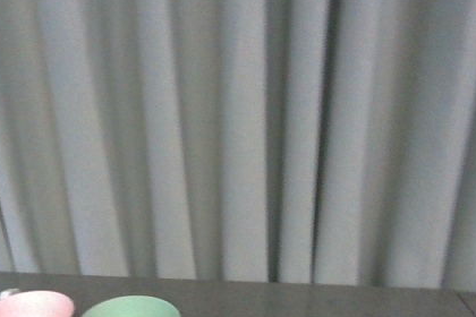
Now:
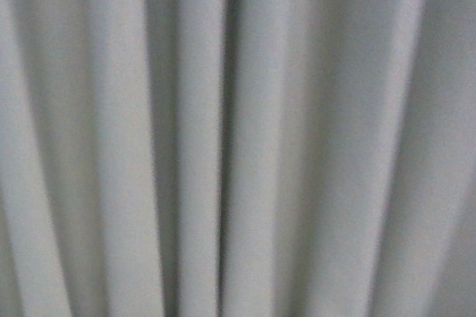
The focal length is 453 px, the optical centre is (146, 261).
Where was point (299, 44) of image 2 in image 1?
[390, 40]
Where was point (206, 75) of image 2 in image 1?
[313, 67]
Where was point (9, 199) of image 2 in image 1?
[155, 164]
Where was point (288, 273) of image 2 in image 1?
[374, 228]
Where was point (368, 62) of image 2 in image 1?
[449, 52]
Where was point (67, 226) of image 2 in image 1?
[195, 186]
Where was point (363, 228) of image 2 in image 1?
[440, 188]
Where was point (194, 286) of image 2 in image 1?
[293, 235]
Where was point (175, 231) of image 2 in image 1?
[280, 191]
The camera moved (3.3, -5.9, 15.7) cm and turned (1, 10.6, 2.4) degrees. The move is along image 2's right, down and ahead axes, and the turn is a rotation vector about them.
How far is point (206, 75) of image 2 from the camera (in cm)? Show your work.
Same point in image 1: (313, 67)
Lens distortion: small
Corrected for the turn = (313, 67) rotated by (-1, -10.6, -2.4) degrees = (215, 80)
Shift in x = 215 - 206 = 9 px, too small to triangulate
Estimated depth ~ 40.1 cm
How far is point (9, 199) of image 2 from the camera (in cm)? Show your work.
Same point in image 1: (155, 164)
Lens distortion: small
Corrected for the turn = (155, 164) rotated by (-1, -10.6, -2.4) degrees = (67, 172)
Shift in x = 67 - 9 = 58 px
Pixels from centre = 67 - 146 = -79 px
Depth = (focal length * move right - pixels from centre * move ahead) / shift = (453 * 3.3 - (-79) * 15.7) / 58 = (1494.9 - (-1240.3)) / 58 = 2735.2 / 58 = 47.2 cm
